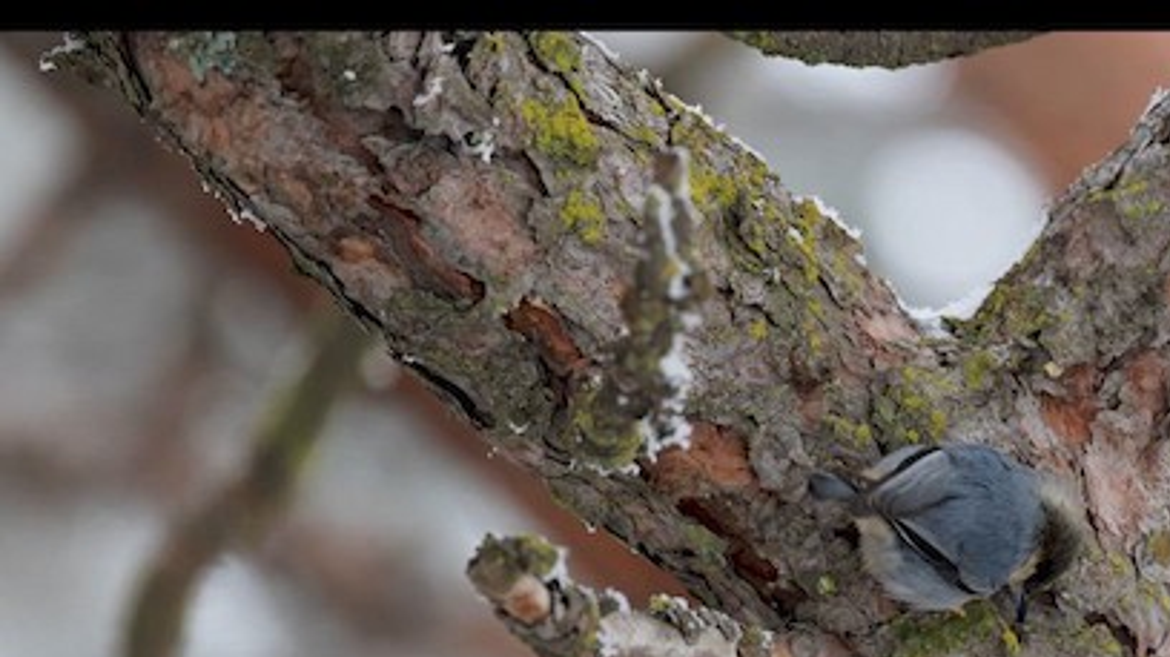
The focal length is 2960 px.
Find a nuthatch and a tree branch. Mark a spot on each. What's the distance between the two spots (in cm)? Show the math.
Nuthatch: at (956, 526), depth ≈ 102.8 cm
Tree branch: at (810, 368), depth ≈ 106.5 cm
Gap across the image ≈ 7.7 cm
Depth gap = 106.5 - 102.8 = 3.7 cm
Straight-line distance = √(gap across the image² + depth gap²) = √(7.7² + 3.7²) = 8.5 cm
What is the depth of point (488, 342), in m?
1.02
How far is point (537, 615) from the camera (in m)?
0.90
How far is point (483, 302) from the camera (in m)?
1.02
